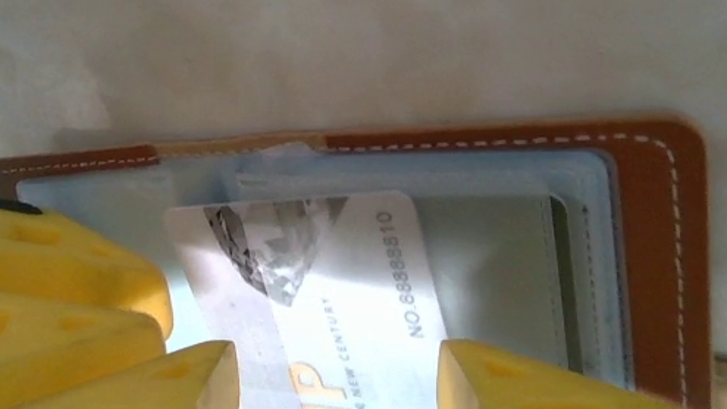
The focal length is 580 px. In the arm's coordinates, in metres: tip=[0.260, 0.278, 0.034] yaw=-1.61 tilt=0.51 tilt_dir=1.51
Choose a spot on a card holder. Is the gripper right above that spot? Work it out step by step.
Card holder: at (651, 231)
Spot straight below the gripper: (378, 312)
Gap right in the picture ~ 0.039 m
Gap up in the picture ~ 0.025 m
Picture right, in the arm's axes = (cos(yaw), sin(yaw)) = (cos(-1.61), sin(-1.61)) = (-0.039, -0.999)
Picture up, in the arm's axes = (-sin(yaw), cos(yaw)) = (0.999, -0.039)
Move = gap right * picture right + gap up * picture up = 0.039 * (-0.039, -0.999) + 0.025 * (0.999, -0.039) = (0.023, -0.040) m
Target = tip + move = (0.260, 0.278) + (0.023, -0.040) = (0.283, 0.238) m
Length of the move = sqrt(0.023**2 + (-0.040)**2) = 0.046 m
Lined up (within 0.02 m)? 0.046 >= 0.02, so no
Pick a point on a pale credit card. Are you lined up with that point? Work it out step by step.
Pale credit card: at (313, 261)
Spot straight below the gripper: (378, 312)
Gap right in the picture ~ -0.013 m
Gap up in the picture ~ 0.007 m
Picture right, in the arm's axes = (cos(yaw), sin(yaw)) = (cos(-1.61), sin(-1.61)) = (-0.039, -0.999)
Picture up, in the arm's axes = (-sin(yaw), cos(yaw)) = (0.999, -0.039)
Move = gap right * picture right + gap up * picture up = -0.013 * (-0.039, -0.999) + 0.007 * (0.999, -0.039) = (0.007, 0.013) m
Target = tip + move = (0.260, 0.278) + (0.007, 0.013) = (0.267, 0.291) m
Length of the move = sqrt(0.007**2 + 0.013**2) = 0.015 m
Lined up (within 0.02 m)? 0.015 < 0.02, so yes
